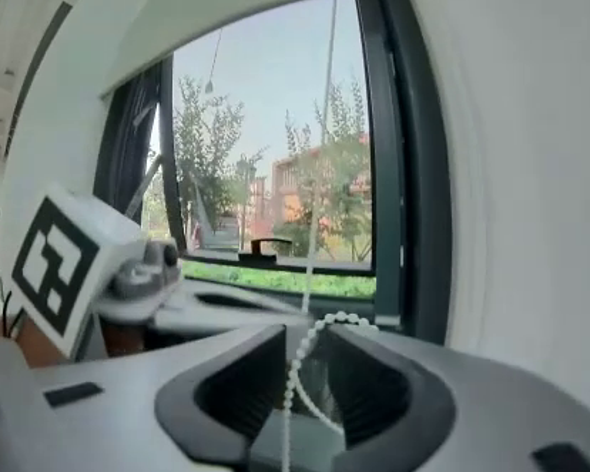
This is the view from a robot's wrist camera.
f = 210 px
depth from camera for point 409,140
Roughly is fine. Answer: 9 in.
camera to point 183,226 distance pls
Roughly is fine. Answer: 27 in.
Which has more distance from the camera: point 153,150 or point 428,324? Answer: Point 153,150.
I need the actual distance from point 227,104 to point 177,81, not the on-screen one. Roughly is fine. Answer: 10 in.
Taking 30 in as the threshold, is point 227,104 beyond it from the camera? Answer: No.
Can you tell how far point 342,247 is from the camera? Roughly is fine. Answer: 20 in.
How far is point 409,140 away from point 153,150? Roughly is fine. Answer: 29 in.
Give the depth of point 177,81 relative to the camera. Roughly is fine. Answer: 23 in.
